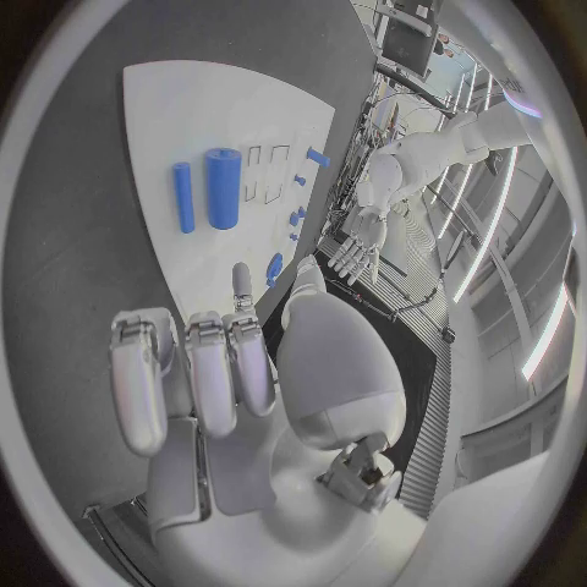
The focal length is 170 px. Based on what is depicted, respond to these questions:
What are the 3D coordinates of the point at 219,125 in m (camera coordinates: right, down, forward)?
(-0.062, -0.120, 0.112)

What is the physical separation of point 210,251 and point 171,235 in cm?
6.5

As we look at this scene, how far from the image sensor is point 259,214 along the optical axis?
0.820 ft

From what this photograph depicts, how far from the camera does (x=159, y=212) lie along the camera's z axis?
0.349 ft

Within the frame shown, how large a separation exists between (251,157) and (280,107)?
0.223 ft

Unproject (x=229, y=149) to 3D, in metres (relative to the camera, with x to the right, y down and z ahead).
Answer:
(-0.053, -0.104, 0.123)

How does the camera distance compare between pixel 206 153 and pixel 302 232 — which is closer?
pixel 206 153

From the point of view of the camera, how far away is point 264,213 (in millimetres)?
260

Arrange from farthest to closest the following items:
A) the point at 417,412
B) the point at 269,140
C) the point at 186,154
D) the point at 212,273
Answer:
the point at 417,412 → the point at 212,273 → the point at 269,140 → the point at 186,154

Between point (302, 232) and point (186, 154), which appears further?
point (302, 232)

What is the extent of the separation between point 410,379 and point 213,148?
4.586 ft

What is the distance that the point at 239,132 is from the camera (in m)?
0.134

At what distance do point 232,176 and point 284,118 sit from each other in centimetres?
12.1

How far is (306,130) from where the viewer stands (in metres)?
0.228

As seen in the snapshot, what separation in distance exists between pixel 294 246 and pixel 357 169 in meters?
0.471

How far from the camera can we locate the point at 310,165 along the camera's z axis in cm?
31.2

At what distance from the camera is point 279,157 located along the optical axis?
0.210 meters

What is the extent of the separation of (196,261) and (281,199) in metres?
0.180

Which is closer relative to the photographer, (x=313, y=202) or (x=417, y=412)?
(x=313, y=202)

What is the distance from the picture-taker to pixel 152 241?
0.113m

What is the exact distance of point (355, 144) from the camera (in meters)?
0.532

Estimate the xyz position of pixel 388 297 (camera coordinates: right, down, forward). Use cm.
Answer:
(70.2, 2.9, 103.7)

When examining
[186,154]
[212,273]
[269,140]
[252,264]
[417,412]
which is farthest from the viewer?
[417,412]
